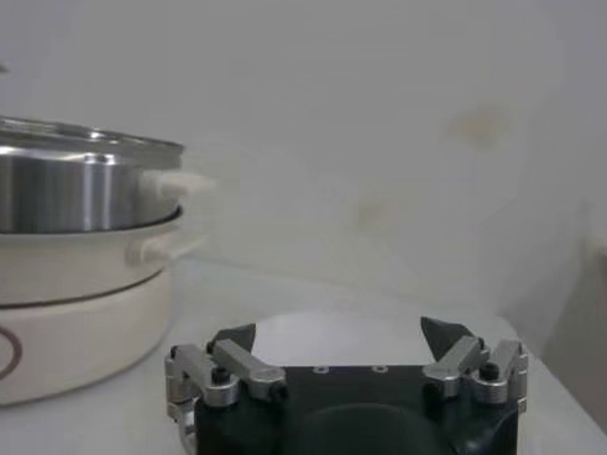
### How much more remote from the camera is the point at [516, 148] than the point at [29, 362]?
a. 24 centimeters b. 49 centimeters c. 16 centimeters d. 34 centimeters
d

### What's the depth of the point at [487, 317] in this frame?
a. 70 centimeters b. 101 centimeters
a

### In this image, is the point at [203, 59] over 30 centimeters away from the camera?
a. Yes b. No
a

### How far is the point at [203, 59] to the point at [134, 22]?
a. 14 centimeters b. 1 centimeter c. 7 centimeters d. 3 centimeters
a

